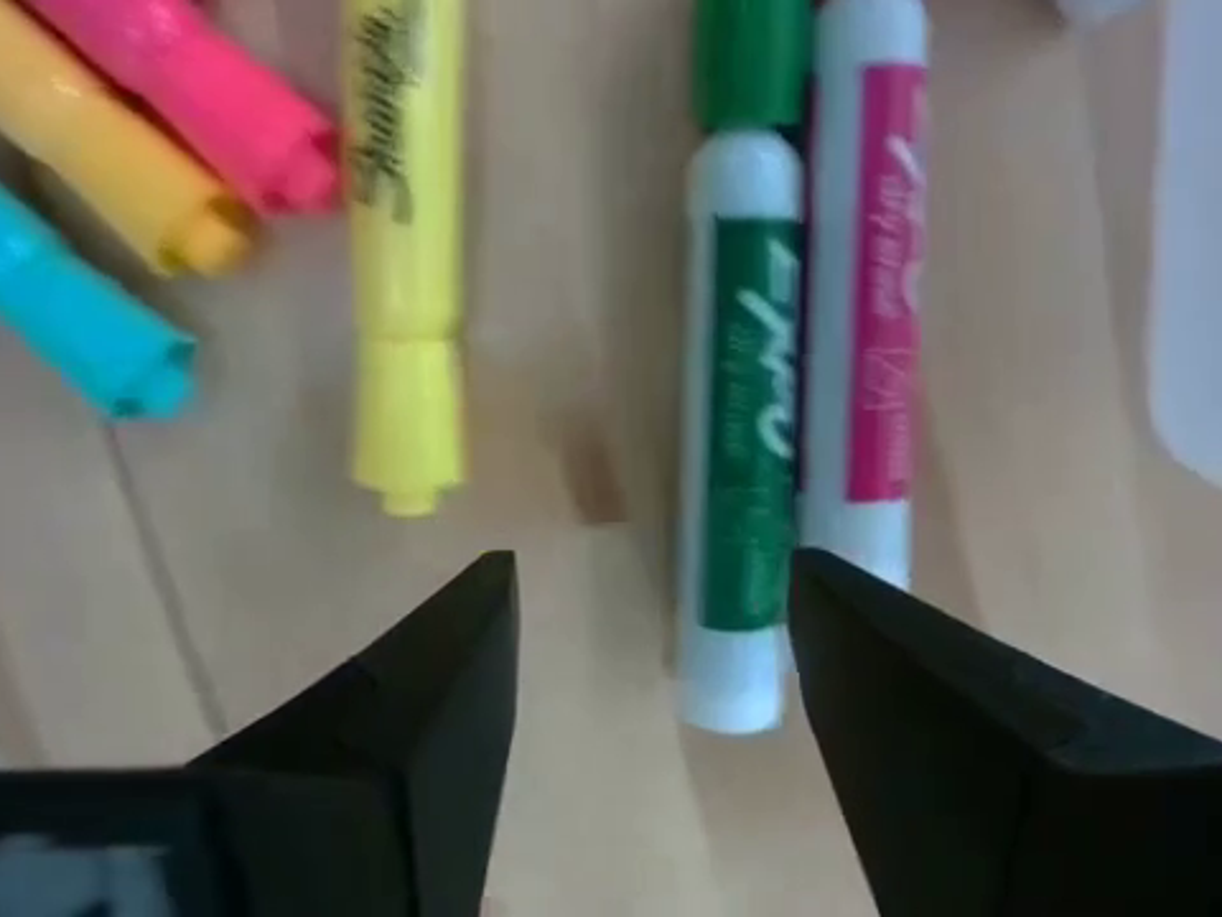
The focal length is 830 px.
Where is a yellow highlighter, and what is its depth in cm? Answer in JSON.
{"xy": [408, 230], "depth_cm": 12.3}
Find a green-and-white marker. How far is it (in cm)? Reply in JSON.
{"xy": [742, 385], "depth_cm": 12.3}
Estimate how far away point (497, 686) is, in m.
0.086
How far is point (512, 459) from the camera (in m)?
0.143
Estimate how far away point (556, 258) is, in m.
0.137
